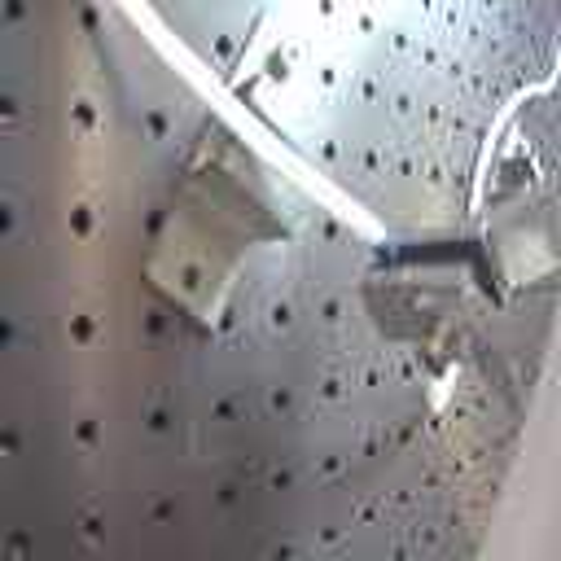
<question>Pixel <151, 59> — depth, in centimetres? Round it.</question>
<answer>15 centimetres.</answer>
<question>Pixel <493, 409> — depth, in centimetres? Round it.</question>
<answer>28 centimetres.</answer>
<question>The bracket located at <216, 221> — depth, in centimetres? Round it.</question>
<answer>16 centimetres.</answer>
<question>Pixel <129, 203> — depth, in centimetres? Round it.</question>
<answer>14 centimetres.</answer>
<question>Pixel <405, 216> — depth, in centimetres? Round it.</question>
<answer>22 centimetres.</answer>
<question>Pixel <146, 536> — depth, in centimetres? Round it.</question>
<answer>15 centimetres.</answer>
